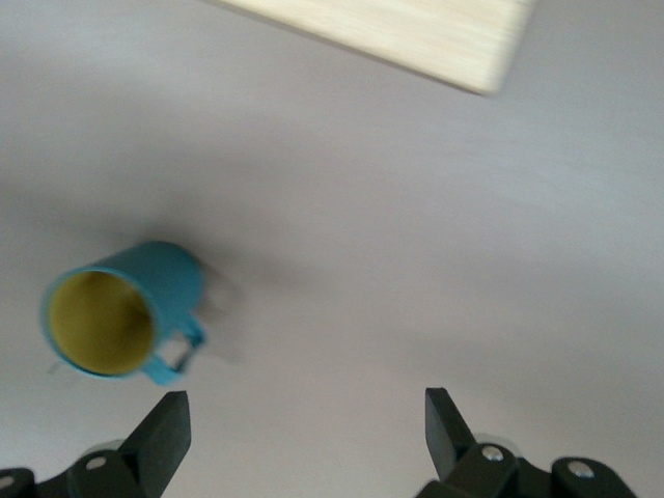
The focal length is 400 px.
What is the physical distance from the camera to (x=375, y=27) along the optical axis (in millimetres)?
296

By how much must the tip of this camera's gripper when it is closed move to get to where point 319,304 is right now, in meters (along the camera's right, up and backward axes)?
(-0.003, 0.011, -0.198)

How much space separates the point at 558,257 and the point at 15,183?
0.472 metres

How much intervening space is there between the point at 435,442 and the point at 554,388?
302mm

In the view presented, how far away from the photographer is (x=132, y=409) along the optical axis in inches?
15.22

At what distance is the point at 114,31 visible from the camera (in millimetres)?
309

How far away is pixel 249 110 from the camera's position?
12.58 inches

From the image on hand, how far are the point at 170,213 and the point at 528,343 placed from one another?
13.34 inches

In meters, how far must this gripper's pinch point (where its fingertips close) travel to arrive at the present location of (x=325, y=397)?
0.233

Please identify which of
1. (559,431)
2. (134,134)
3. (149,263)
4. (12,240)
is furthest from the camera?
(559,431)

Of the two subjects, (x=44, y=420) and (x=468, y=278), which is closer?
(x=468, y=278)

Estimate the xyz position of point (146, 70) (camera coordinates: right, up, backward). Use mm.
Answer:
(-148, 143, -314)

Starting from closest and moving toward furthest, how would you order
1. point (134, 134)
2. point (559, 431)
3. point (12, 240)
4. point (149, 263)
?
point (149, 263) < point (134, 134) < point (12, 240) < point (559, 431)

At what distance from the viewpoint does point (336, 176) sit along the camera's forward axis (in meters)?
0.334

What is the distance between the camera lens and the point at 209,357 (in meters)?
0.373

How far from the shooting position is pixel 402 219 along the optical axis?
13.49 inches

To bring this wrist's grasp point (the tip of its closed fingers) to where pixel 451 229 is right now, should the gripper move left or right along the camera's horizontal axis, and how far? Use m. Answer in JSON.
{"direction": "right", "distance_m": 0.111}

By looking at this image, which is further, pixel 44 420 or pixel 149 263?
pixel 44 420

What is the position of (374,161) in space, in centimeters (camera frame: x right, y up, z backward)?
(3.2, 7.4, -33.2)

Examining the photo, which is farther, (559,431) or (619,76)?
(559,431)

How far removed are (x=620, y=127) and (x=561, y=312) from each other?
16.2 cm

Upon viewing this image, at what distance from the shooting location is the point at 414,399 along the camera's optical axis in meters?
0.380

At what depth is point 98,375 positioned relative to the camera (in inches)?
10.95

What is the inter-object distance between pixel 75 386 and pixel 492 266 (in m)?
0.406

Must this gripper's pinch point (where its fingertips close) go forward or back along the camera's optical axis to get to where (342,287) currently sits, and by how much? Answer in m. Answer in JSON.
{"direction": "forward", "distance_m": 0.194}

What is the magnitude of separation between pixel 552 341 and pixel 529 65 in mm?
239

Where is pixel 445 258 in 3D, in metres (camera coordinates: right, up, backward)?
(0.096, -0.007, -0.349)
